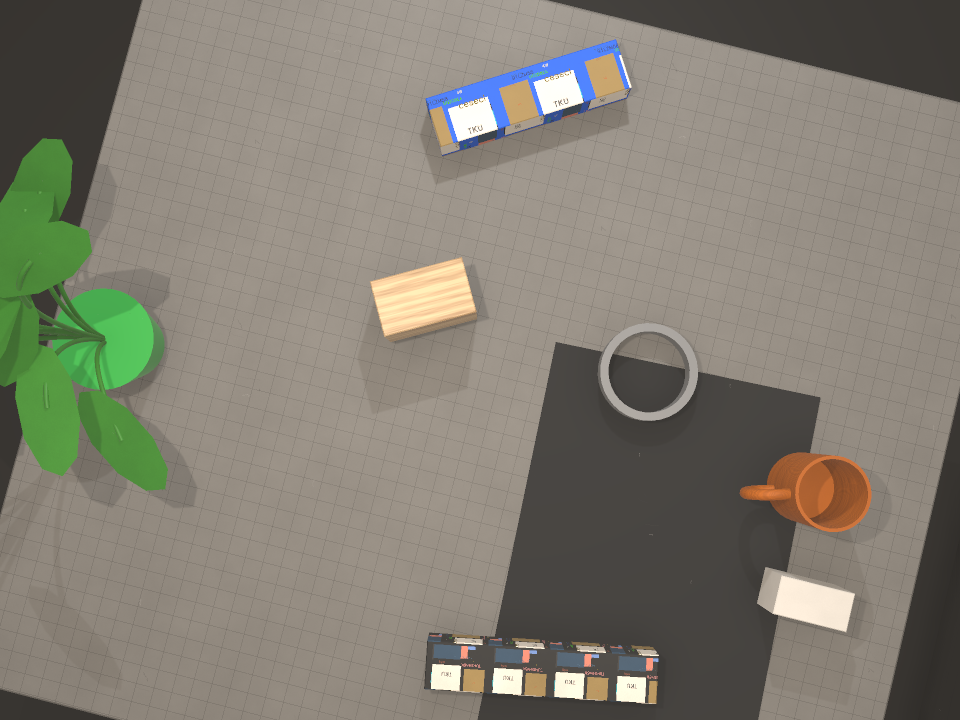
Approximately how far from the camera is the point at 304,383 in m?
1.070

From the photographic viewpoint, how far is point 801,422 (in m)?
1.065

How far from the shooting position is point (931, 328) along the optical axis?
1071 mm

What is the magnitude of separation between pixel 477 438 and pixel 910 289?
439 millimetres

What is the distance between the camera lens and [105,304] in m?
0.993

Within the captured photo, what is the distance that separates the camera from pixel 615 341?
1045 mm

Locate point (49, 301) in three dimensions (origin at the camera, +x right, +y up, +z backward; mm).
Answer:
(-674, 92, -1751)

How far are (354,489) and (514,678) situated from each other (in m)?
0.230

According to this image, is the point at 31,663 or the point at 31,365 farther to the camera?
the point at 31,663

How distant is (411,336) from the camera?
1.070 metres

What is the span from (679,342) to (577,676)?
1.051 ft

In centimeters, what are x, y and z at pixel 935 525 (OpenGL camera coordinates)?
(70.4, -25.6, -172.7)

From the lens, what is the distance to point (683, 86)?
108.4cm

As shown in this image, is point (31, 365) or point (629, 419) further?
point (629, 419)

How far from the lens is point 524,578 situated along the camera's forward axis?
1.058 meters

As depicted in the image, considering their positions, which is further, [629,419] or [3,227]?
[629,419]

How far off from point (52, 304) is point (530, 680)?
1.094m
